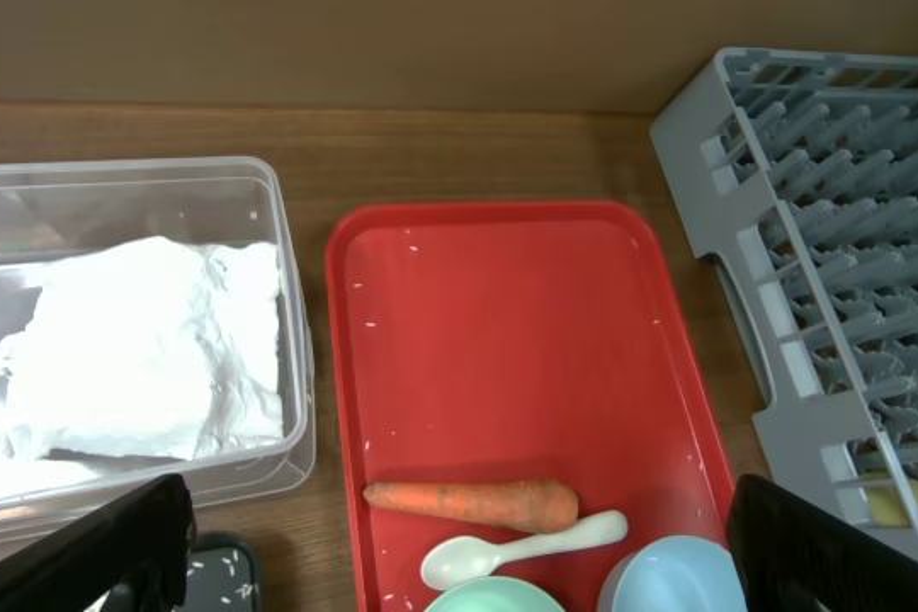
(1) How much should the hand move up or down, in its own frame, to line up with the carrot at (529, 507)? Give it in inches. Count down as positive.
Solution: 8.3
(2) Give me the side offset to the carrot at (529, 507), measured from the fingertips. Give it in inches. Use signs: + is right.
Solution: 1.7
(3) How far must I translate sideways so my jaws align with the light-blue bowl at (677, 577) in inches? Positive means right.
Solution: 6.1
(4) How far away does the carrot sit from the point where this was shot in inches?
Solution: 14.6
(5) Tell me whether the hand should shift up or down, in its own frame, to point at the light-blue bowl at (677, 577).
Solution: down
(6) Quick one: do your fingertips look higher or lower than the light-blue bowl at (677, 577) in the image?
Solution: higher
